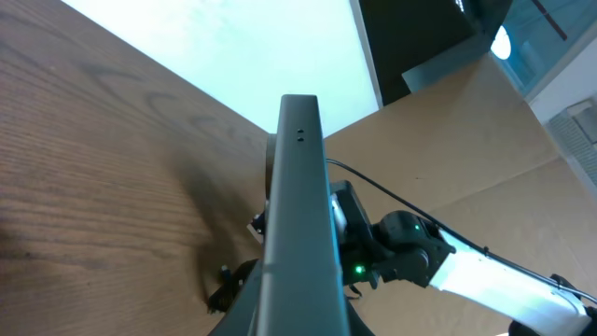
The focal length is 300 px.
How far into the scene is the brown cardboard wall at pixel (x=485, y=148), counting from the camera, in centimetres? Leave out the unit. 94.3
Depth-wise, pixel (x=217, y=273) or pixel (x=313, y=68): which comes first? pixel (x=217, y=273)
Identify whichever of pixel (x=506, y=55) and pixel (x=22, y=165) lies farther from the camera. pixel (x=506, y=55)
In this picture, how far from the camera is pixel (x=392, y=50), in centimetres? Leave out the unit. 93.7
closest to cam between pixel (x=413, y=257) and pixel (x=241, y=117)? pixel (x=413, y=257)
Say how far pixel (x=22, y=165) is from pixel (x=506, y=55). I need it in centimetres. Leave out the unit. 355.6
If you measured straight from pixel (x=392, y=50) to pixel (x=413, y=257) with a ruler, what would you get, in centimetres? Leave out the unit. 78.2
